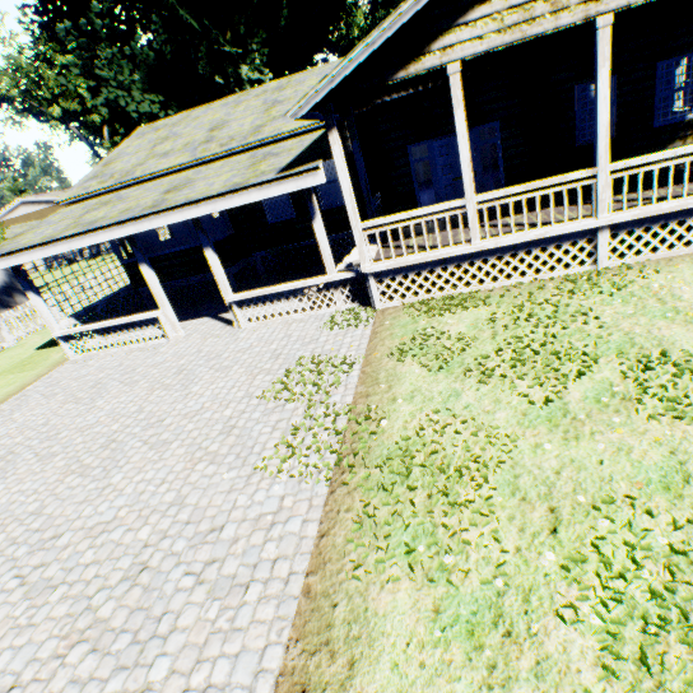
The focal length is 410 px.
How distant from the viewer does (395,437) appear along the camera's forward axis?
18.4 feet

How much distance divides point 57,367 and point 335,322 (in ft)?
29.7

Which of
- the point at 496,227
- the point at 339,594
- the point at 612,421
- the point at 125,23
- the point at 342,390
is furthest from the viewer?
the point at 125,23

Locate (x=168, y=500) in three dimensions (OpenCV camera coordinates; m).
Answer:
(-2.46, 2.12, 5.75)

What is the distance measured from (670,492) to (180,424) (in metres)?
7.15

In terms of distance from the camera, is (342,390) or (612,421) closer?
(612,421)

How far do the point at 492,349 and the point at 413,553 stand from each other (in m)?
3.93

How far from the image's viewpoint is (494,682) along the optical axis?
2.96 m

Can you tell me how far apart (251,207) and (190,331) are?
5.08 m

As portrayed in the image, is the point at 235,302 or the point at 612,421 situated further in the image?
the point at 235,302

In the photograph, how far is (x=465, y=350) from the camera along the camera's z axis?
7.14m

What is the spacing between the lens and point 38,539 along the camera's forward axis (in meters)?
5.75

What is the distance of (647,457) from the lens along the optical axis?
4241 millimetres

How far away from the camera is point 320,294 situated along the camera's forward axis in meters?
11.2

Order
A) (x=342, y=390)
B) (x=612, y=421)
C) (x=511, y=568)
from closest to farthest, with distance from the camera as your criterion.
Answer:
1. (x=511, y=568)
2. (x=612, y=421)
3. (x=342, y=390)

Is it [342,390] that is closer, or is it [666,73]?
[342,390]

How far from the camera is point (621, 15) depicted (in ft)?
23.8

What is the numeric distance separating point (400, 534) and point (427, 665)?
120cm

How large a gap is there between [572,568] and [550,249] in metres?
6.99

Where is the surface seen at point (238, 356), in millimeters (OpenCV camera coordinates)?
(-2529, 218, 9673)

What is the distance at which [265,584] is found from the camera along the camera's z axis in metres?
4.18

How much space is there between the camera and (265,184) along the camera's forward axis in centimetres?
888

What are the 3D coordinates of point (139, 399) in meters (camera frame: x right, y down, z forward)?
(-4.49, 1.14, 8.99)
